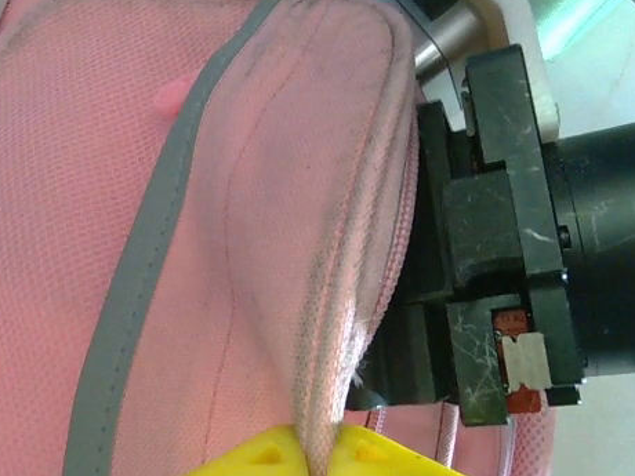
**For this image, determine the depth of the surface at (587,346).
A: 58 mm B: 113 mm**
B

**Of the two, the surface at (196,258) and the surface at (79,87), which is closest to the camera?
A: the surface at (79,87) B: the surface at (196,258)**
B

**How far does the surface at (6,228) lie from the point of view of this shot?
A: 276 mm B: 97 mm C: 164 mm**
C

